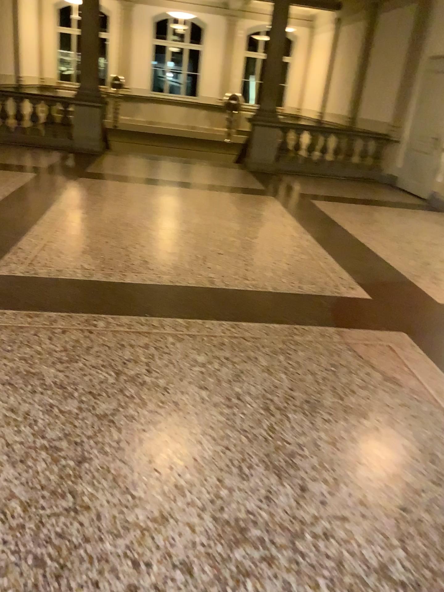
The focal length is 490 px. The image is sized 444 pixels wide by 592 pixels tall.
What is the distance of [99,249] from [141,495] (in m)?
2.67

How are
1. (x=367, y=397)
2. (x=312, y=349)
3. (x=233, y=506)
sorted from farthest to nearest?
1. (x=312, y=349)
2. (x=367, y=397)
3. (x=233, y=506)

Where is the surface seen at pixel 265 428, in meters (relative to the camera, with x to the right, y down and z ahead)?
(0.19, 0.60, 2.12)

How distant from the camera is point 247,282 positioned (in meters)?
3.67

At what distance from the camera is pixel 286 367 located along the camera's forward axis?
2.63 m

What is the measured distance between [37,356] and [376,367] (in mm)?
1816

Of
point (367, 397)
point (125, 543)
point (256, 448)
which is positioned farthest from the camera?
point (367, 397)

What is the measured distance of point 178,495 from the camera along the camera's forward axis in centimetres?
171

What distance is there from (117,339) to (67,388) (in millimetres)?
531

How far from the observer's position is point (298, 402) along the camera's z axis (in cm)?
233

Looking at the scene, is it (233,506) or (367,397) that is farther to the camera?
(367,397)

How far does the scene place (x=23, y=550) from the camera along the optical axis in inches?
57.3

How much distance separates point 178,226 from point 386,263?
2.02 m

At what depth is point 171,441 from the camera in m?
1.96

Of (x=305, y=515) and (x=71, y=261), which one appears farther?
(x=71, y=261)

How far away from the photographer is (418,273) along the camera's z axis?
4449 mm

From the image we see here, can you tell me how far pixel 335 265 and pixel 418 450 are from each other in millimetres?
2461

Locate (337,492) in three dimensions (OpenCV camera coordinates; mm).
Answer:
(430, 750, 1815)

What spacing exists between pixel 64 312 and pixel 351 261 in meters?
2.71

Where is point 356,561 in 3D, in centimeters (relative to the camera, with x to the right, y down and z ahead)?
(43, 86, 156)

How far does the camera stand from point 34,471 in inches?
68.5

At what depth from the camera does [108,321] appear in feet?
9.53

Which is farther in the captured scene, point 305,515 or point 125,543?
point 305,515
